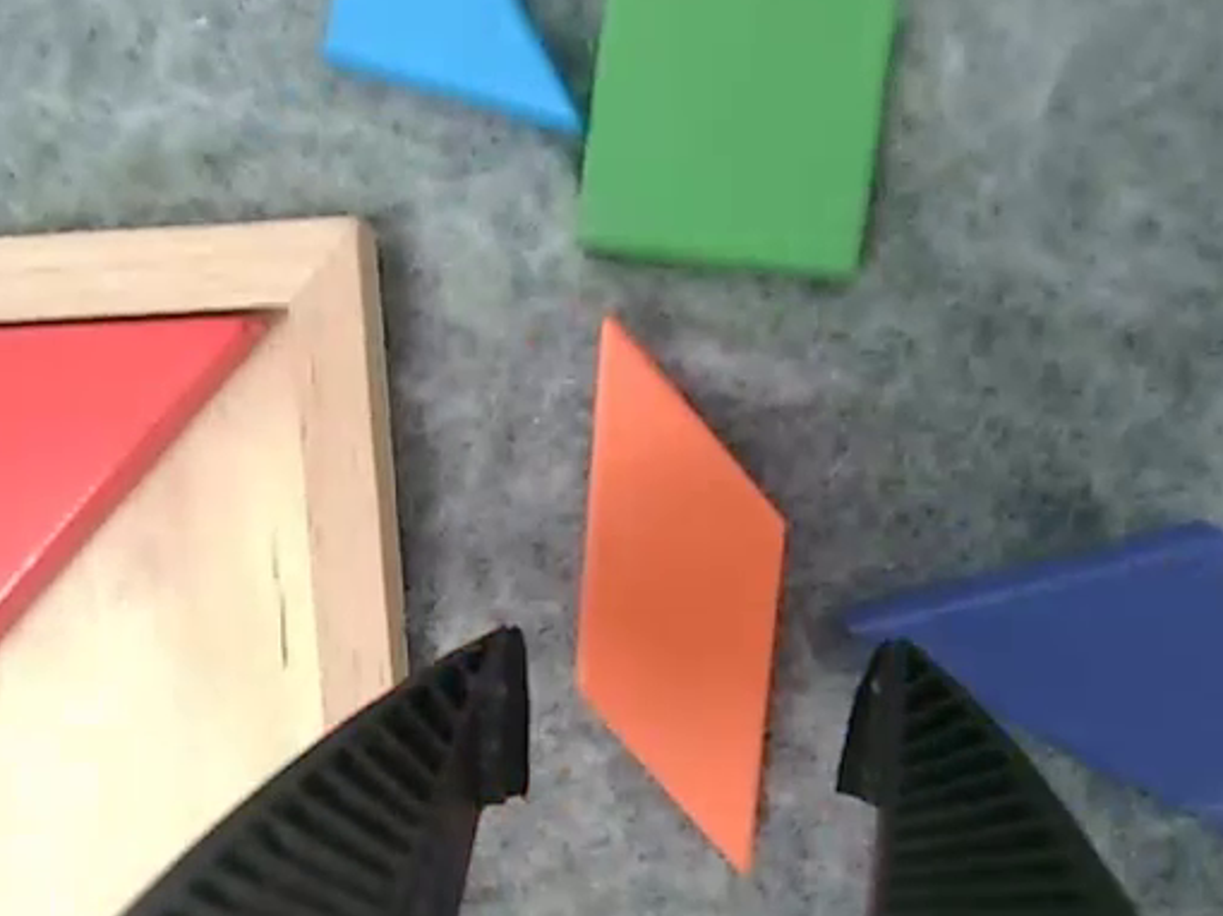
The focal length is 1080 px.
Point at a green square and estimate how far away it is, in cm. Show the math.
Location: (737, 109)
Edge pixels: (591, 96), (881, 132)
Span in pixels = √((881 − 591)² + (132 − 96)²) = 292 px
Physical span ≈ 3.5 cm
Depth = focal length × physical span ÷ span in pixels = 1080 × 3.5 ÷ 292 = 12.9 cm
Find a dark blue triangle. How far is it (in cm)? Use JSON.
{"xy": [1116, 651], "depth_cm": 13.8}
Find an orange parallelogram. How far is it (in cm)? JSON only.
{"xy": [679, 579], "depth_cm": 13.6}
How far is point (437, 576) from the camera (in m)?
0.15
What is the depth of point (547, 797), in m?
0.15
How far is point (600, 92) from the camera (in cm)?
13.1
